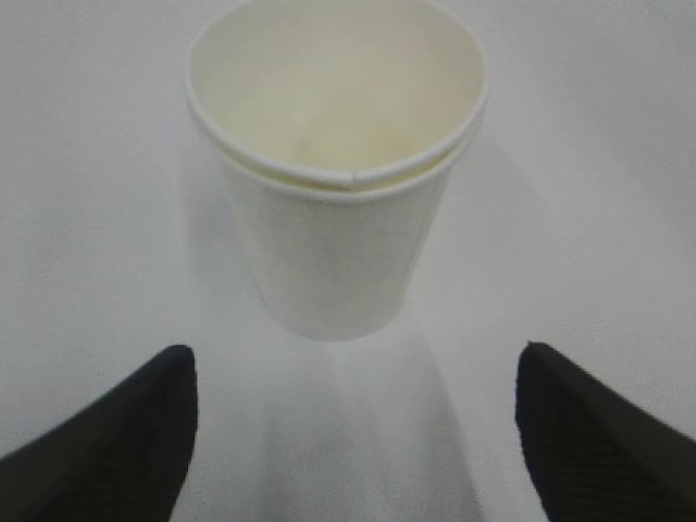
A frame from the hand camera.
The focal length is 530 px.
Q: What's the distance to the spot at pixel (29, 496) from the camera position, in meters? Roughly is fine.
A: 0.06 m
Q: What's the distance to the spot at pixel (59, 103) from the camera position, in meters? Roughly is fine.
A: 0.24 m
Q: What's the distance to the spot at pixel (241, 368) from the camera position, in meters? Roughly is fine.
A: 0.17 m
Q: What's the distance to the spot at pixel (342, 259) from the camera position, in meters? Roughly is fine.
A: 0.13 m
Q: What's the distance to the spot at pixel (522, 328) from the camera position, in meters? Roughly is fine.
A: 0.18 m
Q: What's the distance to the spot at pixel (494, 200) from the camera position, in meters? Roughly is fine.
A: 0.22 m
